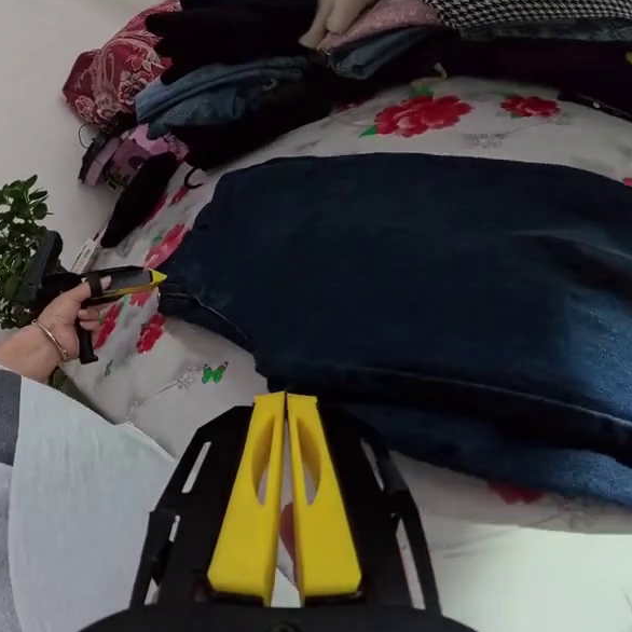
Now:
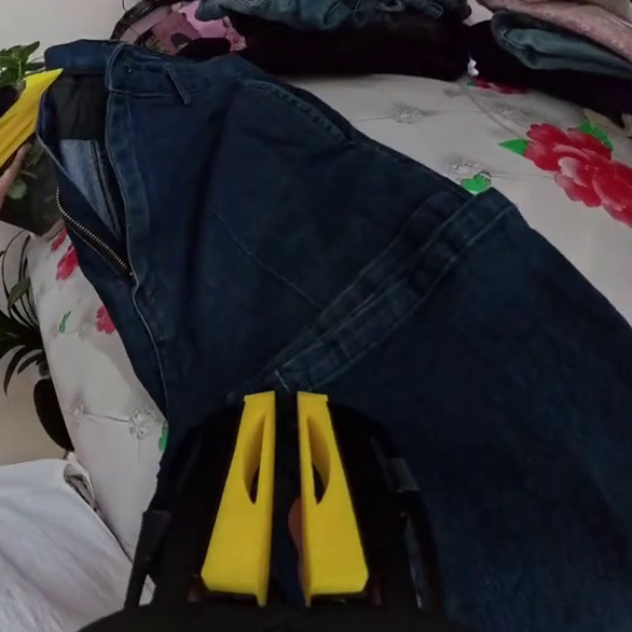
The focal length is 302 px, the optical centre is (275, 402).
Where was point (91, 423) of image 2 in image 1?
[145, 406]
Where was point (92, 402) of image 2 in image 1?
[144, 392]
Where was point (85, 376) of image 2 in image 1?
[133, 385]
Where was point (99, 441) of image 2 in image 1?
[153, 412]
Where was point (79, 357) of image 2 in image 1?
[125, 378]
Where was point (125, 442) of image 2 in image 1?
[174, 397]
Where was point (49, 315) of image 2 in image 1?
[90, 375]
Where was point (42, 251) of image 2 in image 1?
hidden
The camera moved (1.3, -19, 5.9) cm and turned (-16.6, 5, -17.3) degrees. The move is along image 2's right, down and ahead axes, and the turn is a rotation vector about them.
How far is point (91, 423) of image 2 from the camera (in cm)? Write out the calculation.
Same point in image 1: (145, 406)
Lens distortion: too large to triangulate
Estimated depth: about 31.0 cm
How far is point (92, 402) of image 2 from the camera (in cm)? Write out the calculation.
Same point in image 1: (144, 392)
Lens distortion: too large to triangulate
Estimated depth: about 31.8 cm
